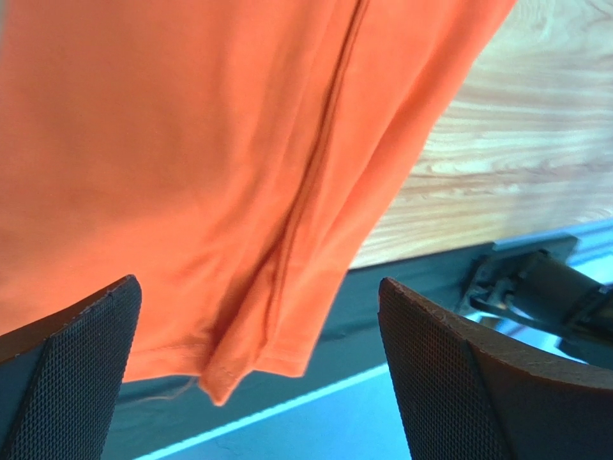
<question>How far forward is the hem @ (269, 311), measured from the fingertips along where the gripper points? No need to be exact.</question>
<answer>Around 4 centimetres</answer>
